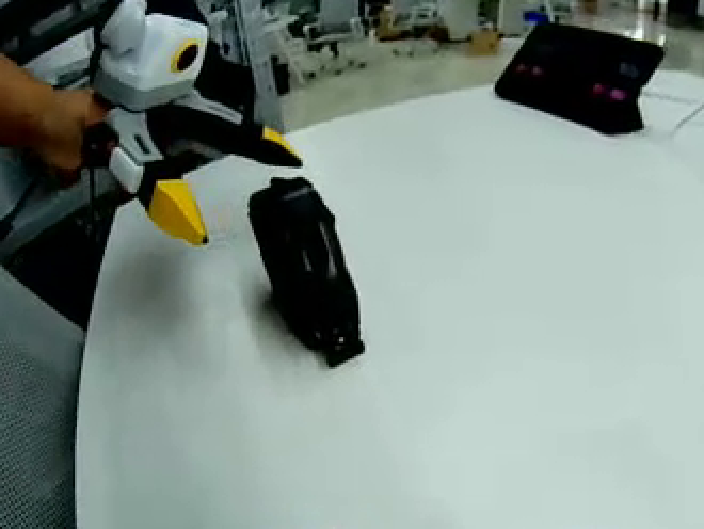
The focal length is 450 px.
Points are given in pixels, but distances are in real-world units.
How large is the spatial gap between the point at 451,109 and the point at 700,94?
0.460 meters

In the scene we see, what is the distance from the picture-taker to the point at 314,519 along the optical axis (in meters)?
0.182

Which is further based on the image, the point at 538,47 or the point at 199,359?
the point at 538,47

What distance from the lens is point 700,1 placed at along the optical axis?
3508 millimetres

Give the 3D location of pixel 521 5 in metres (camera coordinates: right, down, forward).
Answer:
(1.498, -2.672, 3.780)

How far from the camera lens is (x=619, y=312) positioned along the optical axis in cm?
23.6

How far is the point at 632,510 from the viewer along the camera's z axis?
0.145 m

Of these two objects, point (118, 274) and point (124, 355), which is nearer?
point (124, 355)

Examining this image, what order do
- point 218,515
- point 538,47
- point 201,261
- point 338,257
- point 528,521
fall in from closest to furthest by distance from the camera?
1. point 528,521
2. point 218,515
3. point 338,257
4. point 201,261
5. point 538,47

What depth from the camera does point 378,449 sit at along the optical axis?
0.205 meters

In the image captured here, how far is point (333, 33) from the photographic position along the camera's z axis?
165.07 inches

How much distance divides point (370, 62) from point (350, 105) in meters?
1.256

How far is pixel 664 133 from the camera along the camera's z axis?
1.432ft

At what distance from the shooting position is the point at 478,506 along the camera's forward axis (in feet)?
0.554

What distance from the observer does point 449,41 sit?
4109 mm

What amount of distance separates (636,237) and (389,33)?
465.2 centimetres

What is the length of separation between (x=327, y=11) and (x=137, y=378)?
4.606 meters

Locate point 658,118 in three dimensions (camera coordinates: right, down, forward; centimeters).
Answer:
(38.5, -21.0, 47.4)

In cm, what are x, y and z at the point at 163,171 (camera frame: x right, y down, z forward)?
(-12.2, -6.0, 26.8)

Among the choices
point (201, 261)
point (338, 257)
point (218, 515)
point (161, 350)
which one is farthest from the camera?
point (201, 261)

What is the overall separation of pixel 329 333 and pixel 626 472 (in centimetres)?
17.5

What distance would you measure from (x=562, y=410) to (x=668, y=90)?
0.676 meters

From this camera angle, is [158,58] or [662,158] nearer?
[158,58]
